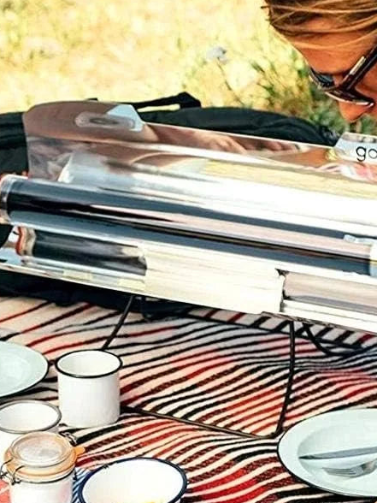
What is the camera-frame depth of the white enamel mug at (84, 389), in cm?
286.9
